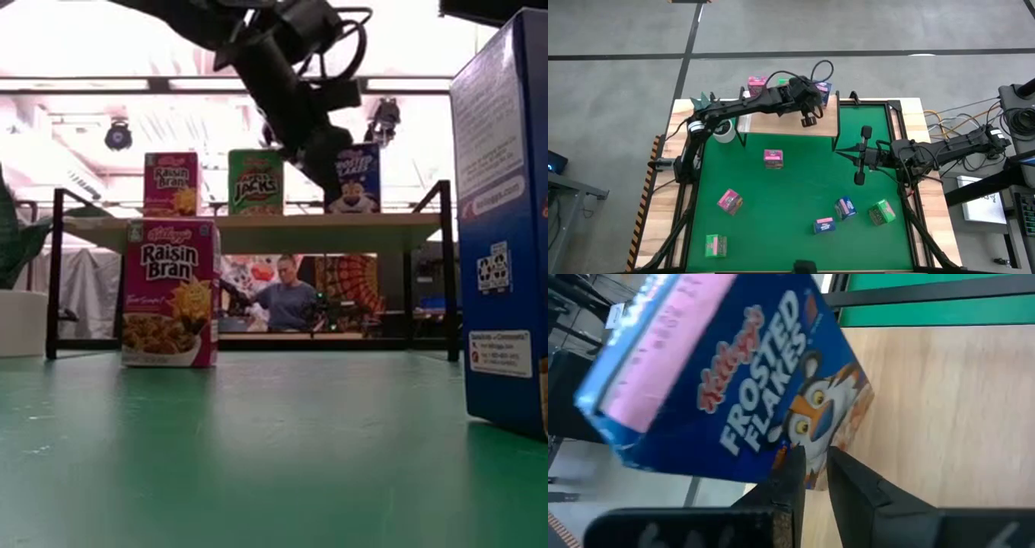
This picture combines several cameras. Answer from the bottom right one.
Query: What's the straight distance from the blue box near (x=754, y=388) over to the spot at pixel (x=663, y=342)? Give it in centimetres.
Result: About 3.0 cm
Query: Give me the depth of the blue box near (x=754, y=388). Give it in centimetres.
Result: About 8.1 cm
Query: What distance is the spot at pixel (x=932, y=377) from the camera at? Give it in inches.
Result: About 5.7 in
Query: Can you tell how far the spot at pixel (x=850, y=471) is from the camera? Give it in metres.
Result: About 0.079 m
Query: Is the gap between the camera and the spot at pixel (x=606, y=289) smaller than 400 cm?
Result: Yes
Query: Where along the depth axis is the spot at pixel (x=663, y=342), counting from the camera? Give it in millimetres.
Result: About 61 mm
